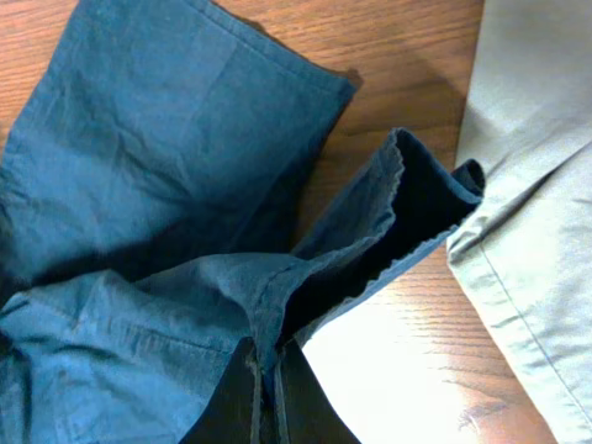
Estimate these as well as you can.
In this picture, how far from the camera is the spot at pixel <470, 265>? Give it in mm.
Around 274 mm.

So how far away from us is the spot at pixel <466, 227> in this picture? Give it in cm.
Around 27.7 cm.

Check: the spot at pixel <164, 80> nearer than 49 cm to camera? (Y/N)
Y.

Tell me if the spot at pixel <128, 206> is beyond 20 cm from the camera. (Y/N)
Y.

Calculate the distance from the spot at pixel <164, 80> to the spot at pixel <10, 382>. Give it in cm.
Around 33.0 cm.

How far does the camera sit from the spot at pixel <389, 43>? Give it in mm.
Around 296 mm.

